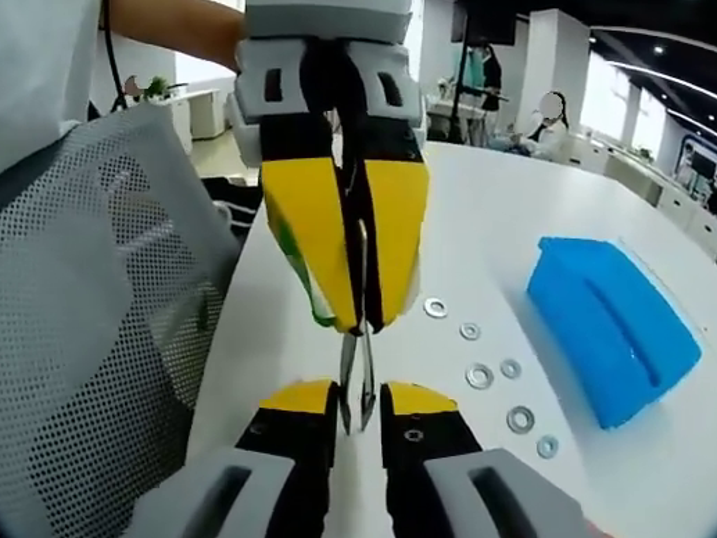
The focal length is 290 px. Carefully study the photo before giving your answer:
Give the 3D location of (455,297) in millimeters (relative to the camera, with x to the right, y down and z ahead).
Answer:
(80, 24, 233)

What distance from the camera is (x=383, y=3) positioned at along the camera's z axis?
9.0cm

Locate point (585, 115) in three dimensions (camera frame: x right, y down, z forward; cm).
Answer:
(361.4, -235.8, 310.5)

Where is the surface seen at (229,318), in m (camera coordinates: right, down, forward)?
(-0.093, 0.036, 0.195)

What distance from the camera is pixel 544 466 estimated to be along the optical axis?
0.382 ft

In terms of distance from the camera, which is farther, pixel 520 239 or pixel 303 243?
pixel 520 239

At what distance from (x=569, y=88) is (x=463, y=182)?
4.11 m

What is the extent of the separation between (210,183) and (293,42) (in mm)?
929

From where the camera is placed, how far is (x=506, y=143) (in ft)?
6.16

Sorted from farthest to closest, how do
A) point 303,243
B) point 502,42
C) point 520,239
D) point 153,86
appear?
point 153,86 > point 502,42 > point 520,239 > point 303,243

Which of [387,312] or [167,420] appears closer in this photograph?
[387,312]

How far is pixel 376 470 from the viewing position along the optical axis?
12.4cm

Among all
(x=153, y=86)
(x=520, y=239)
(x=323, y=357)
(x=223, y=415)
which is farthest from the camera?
(x=153, y=86)

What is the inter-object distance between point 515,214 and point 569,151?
3.78 meters

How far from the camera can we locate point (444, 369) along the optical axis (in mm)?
177

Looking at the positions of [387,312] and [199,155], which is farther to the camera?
[199,155]

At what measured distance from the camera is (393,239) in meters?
0.08

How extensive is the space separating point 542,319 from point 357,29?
0.817 ft

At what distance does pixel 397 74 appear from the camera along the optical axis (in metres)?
0.11

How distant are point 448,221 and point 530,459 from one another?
0.28m

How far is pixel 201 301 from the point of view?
0.22m

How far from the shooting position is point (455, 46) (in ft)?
5.05

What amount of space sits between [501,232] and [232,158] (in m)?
3.02
